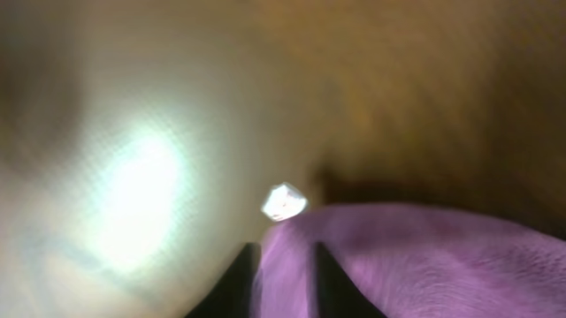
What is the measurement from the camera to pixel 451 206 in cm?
18.3

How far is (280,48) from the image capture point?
7.03 inches

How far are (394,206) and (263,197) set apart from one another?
3.29 inches

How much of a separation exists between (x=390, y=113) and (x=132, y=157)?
171 millimetres

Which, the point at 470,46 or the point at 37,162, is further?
the point at 37,162

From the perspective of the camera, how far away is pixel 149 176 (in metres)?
0.19

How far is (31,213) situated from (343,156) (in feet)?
0.72

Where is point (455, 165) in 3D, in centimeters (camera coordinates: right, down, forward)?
(11.0, 0.5, 18.0)

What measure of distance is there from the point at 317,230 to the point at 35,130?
0.20 metres

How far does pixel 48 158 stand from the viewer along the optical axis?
0.641 ft

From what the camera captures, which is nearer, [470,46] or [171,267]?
[470,46]

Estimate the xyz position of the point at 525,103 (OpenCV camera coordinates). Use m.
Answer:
(0.150, -0.033, 0.173)

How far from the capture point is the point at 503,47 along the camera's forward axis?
6.73 inches

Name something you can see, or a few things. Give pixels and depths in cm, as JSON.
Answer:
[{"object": "cloth", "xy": [424, 265], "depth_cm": 17.7}, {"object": "white tag", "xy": [284, 201], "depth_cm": 18.9}]

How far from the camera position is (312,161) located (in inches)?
7.28

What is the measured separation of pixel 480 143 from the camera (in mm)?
178

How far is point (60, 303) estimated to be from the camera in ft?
0.68
